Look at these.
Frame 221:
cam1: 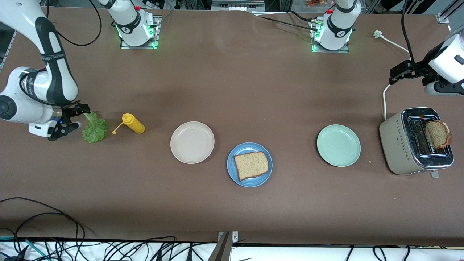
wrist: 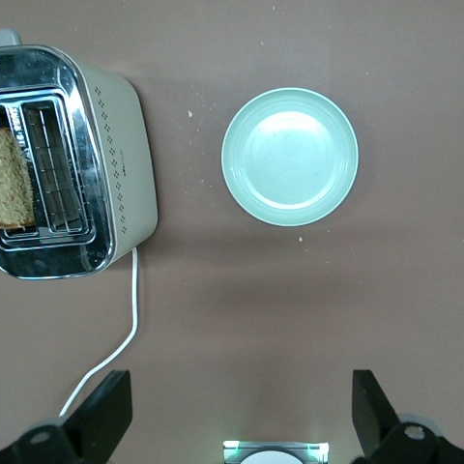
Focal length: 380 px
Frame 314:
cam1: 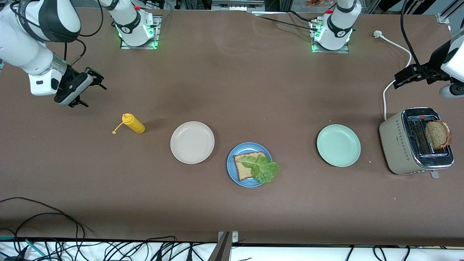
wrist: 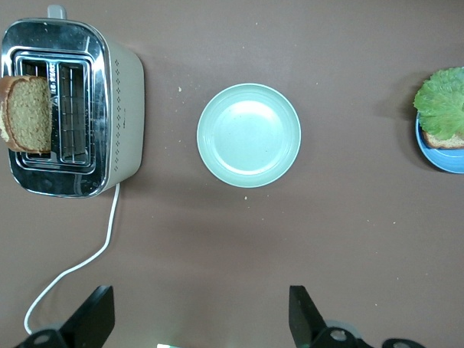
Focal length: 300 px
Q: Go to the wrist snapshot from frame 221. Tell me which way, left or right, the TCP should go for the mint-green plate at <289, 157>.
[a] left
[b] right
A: b
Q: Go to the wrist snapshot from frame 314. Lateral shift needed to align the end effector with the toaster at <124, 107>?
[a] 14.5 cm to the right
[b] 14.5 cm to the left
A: b
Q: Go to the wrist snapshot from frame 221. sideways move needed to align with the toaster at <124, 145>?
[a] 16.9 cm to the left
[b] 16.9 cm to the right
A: a
